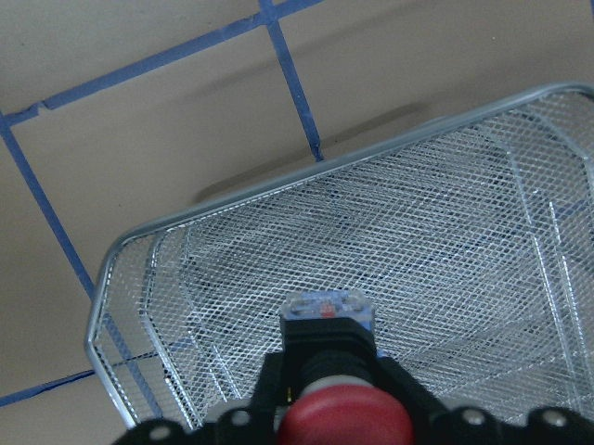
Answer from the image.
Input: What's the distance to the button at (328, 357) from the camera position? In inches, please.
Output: 5.8 inches
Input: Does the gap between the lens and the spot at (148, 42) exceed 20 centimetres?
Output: Yes
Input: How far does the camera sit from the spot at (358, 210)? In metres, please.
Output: 0.358 metres
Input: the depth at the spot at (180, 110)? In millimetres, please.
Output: 353 millimetres
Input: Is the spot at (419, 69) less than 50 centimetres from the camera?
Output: Yes
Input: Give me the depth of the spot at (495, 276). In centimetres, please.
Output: 36.2 centimetres
